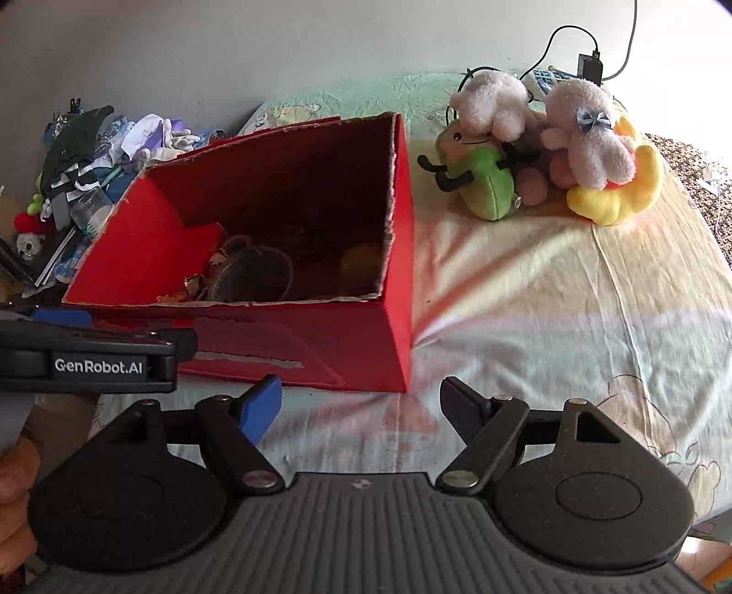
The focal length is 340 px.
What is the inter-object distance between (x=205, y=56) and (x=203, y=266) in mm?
627

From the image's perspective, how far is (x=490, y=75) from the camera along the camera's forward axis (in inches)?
12.17

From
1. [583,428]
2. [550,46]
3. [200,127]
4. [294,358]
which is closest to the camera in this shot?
[583,428]

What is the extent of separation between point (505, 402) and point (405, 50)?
0.734 m

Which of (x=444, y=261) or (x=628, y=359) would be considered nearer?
(x=628, y=359)

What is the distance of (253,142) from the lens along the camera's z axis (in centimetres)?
29.1

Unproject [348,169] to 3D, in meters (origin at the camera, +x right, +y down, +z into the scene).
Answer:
(-0.013, -0.122, 0.310)

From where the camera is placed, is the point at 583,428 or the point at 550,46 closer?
the point at 583,428

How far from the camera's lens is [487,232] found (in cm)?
33.3

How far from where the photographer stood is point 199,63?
601 millimetres

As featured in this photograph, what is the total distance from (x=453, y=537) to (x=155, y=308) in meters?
0.208

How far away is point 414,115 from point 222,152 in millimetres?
344

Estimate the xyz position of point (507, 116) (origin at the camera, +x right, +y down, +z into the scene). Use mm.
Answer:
(145, -181, 283)

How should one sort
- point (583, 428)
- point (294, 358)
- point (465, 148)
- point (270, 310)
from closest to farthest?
point (583, 428), point (270, 310), point (294, 358), point (465, 148)

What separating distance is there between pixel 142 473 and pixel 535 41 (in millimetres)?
833

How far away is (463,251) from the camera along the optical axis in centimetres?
32.6

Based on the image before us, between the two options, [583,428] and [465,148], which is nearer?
[583,428]

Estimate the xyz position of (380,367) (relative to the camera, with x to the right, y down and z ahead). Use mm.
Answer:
(12, 45, 218)

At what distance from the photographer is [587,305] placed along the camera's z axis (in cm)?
26.4

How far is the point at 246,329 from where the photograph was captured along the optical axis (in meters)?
0.191

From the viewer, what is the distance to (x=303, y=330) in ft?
0.606

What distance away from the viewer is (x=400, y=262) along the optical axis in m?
0.218

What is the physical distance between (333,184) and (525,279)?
0.207 metres
